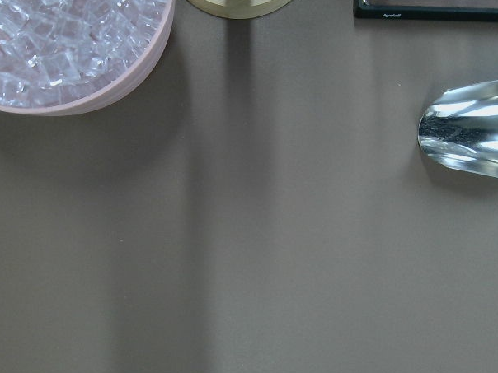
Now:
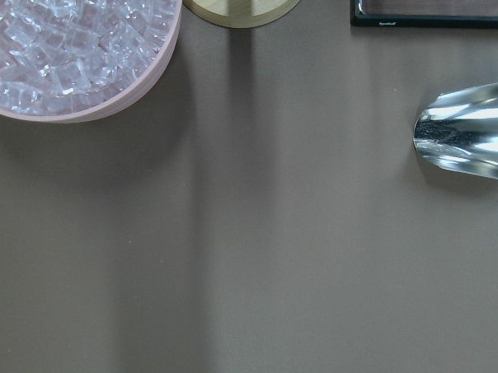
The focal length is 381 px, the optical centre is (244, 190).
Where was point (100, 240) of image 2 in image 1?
[90, 239]
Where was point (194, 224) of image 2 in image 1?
[189, 223]
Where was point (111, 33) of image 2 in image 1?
[102, 22]
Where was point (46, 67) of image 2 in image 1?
[34, 57]
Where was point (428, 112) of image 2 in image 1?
[433, 108]
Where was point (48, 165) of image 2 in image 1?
[37, 160]
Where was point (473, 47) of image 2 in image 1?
[481, 41]
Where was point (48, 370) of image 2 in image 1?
[35, 372]
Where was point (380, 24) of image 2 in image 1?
[384, 16]
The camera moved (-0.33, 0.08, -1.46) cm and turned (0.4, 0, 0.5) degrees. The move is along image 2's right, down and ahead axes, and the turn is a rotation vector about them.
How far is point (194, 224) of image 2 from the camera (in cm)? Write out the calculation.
In image 1: (189, 223)
Lens distortion: small
Corrected for the turn = (189, 223) rotated by (-0.4, 0, -0.5) degrees = (189, 226)
Parallax in x = 189 − 194 = -5 px, too small to triangulate
Depth by eye ≈ 36.9 cm
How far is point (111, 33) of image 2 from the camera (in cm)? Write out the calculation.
In image 1: (102, 22)
Lens distortion: small
Corrected for the turn = (102, 22) rotated by (-0.4, 0, -0.5) degrees = (101, 26)
Parallax in x = 101 − 111 = -10 px
Pixels from centre = 101 − 244 = -143 px
Depth = (focal length × move right − pixels from centre × move ahead) ÷ parallax = (381 × (-0.33) − (-143) × (-1.46)) ÷ (-10) = (-125.73 − 208.78) ÷ (-10) = -334.51 ÷ (-10) = 33.5 cm
